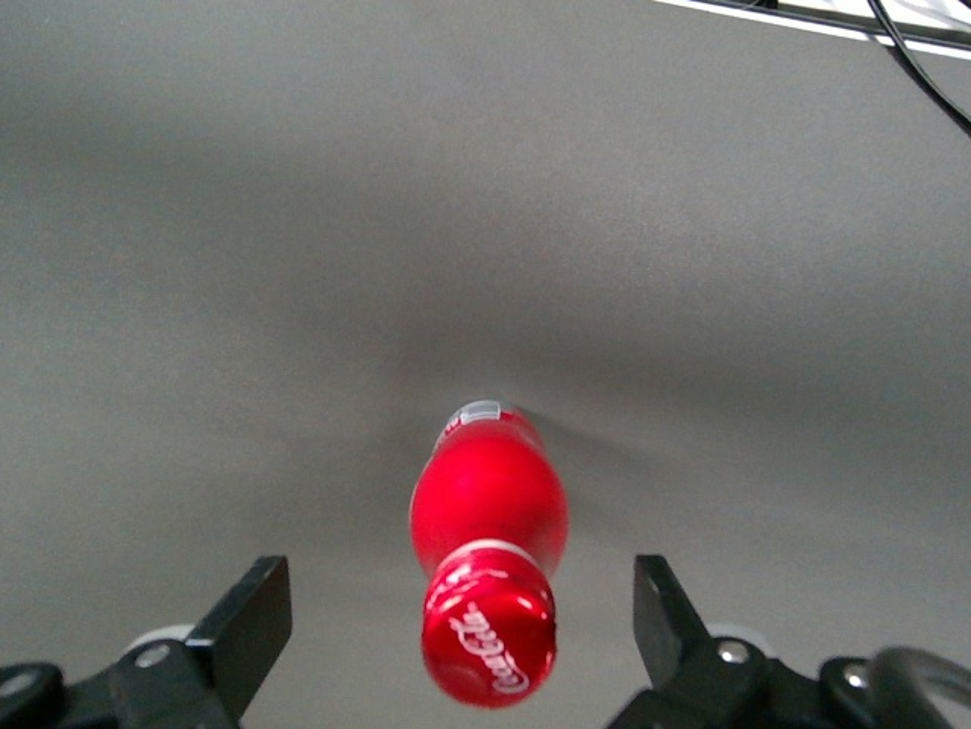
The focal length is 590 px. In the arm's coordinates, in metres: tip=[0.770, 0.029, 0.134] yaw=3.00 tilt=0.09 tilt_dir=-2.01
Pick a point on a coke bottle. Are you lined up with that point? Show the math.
Coke bottle: at (489, 570)
Going straight down, the gripper lands at: (455, 566)
Gap right in the picture ~ 0.009 m
Gap up in the picture ~ 0.010 m
Picture right, in the arm's axes = (cos(yaw), sin(yaw)) = (cos(3.00), sin(3.00)) = (-0.990, 0.141)
Picture up, in the arm's axes = (-sin(yaw), cos(yaw)) = (-0.141, -0.990)
Move = gap right * picture right + gap up * picture up = 0.009 * (-0.990, 0.141) + 0.010 * (-0.141, -0.990) = (-0.010, -0.009) m
Target = tip + move = (0.770, 0.029) + (-0.010, -0.009) = (0.760, 0.020) m
Length of the move = sqrt((-0.010)**2 + (-0.009)**2) = 0.013 m
Lined up (within 0.02 m)? 0.013 < 0.02, so yes
